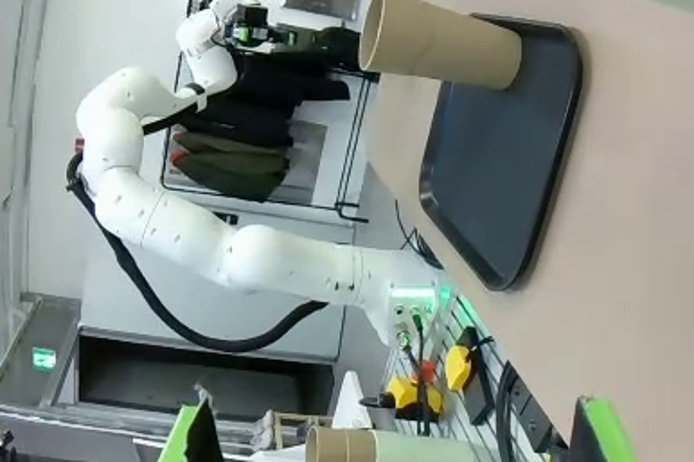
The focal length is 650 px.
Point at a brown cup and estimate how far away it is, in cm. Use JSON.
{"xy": [409, 38], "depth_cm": 61.8}
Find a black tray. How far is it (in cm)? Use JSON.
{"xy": [497, 142], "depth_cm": 69.6}
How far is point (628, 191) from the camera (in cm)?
46.8
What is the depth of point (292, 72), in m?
3.98
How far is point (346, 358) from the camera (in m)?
4.54
